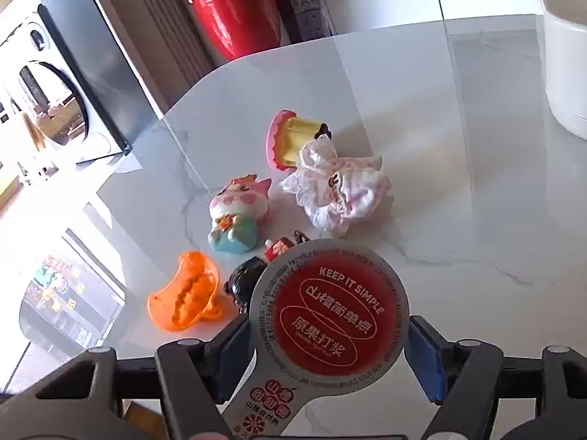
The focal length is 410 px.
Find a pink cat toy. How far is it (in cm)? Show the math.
Position in the image: (236, 217)
Edge pixels: (209, 211), (265, 215)
Size in pixels = sqrt((265 - 209)^2 + (215 - 211)^2) = 56 px
Actual size: about 4.4 cm
Depth = focal length * actual size / size in pixels = 410 * 4.4 / 56 = 32.2 cm
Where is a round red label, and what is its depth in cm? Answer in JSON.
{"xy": [331, 323], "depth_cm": 11.1}
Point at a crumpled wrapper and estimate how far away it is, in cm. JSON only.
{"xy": [336, 189], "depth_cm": 27.4}
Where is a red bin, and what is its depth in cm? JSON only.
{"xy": [236, 7], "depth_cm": 115.0}
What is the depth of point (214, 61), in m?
1.565
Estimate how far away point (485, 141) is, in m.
0.298
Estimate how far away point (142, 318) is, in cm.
27.9
